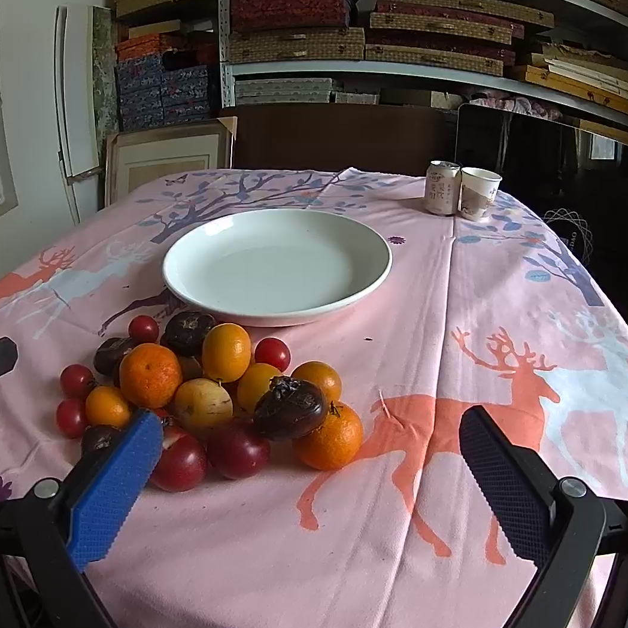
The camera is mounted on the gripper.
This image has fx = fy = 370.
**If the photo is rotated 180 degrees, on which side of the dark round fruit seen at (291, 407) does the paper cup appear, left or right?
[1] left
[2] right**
[1]

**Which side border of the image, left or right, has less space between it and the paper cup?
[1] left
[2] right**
[2]

